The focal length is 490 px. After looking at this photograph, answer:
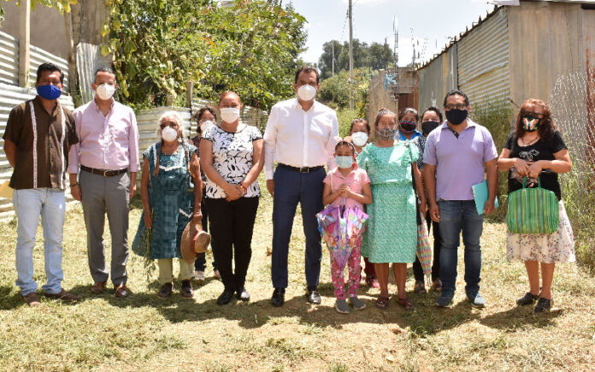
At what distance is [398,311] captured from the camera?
428 centimetres

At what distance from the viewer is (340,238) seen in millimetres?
4113

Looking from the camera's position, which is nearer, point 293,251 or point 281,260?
point 281,260

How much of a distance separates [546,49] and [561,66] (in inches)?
15.6

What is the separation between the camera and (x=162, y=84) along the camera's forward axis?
9703 millimetres

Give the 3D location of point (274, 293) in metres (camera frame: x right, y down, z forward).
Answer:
(-0.20, 0.97, 4.44)

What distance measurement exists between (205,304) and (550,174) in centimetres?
317

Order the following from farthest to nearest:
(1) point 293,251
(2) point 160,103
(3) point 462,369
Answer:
1. (2) point 160,103
2. (1) point 293,251
3. (3) point 462,369

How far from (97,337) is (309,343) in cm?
154

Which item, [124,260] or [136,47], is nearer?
[124,260]

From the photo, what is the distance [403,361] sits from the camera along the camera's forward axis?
3381 mm

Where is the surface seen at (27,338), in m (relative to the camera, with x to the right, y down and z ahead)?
(-1.90, 1.07, 3.48)

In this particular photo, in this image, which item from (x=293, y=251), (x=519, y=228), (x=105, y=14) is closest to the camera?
(x=519, y=228)

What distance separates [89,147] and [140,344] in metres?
1.86

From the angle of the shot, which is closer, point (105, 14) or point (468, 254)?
point (468, 254)

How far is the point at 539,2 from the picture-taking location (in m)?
8.72

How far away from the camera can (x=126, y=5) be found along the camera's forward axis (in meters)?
8.56

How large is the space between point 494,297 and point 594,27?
6.61 m

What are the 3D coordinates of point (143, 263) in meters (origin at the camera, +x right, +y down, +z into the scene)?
(-1.84, 0.93, 5.89)

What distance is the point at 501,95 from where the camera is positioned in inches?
366

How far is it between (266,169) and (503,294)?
2520mm

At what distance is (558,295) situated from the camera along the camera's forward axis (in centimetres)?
452

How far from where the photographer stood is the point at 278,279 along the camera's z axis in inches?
174
